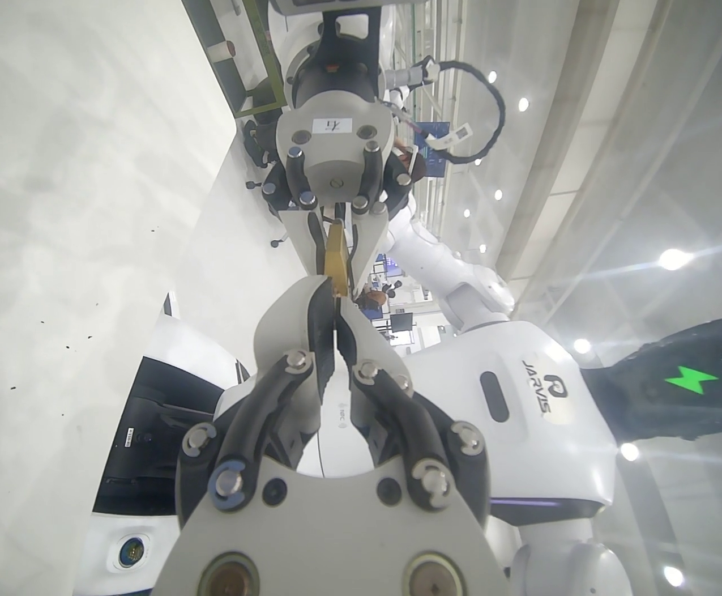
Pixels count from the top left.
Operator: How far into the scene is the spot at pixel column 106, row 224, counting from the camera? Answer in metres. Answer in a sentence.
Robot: The spot at pixel column 106, row 224 has a depth from the camera of 0.246 m.
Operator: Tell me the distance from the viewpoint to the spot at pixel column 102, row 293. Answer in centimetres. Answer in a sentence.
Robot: Measured from the camera, the spot at pixel column 102, row 293 is 23.5 cm away.
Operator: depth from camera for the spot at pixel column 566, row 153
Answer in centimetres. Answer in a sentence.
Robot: Looking through the camera, the spot at pixel column 566, row 153 is about 361.7 cm away.
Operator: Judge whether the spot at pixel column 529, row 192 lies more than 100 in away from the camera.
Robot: yes
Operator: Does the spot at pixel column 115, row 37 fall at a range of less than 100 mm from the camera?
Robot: no
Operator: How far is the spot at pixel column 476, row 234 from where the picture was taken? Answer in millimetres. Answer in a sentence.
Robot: The camera is separated from the spot at pixel column 476, row 234 by 5996 mm.
